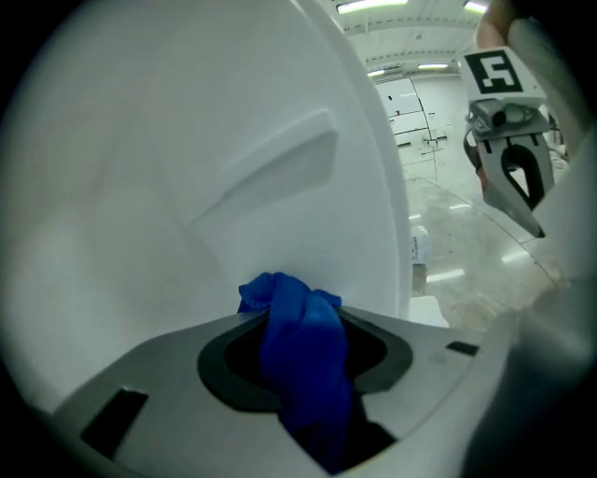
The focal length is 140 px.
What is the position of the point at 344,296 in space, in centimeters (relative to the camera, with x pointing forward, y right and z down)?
(9.8, 3.3, 4.3)

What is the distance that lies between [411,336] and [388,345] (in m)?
0.012

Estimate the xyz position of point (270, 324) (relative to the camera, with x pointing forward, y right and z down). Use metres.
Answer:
(0.071, -0.016, 0.049)

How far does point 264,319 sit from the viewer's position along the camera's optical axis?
7.2 centimetres

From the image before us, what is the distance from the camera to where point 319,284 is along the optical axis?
0.099 meters

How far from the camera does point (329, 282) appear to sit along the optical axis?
0.318ft

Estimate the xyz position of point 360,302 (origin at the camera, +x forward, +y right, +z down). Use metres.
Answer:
(0.097, 0.046, 0.049)

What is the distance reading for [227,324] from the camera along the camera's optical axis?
2.49 inches

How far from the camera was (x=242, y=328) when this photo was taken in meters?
0.062

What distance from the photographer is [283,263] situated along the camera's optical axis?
99 millimetres

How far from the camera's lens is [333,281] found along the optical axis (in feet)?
0.316

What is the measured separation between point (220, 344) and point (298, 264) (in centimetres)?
6.6

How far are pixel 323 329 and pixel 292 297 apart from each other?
28 mm

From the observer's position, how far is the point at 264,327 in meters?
0.071

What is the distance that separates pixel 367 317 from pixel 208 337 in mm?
80

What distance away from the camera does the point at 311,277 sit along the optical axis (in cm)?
9.8
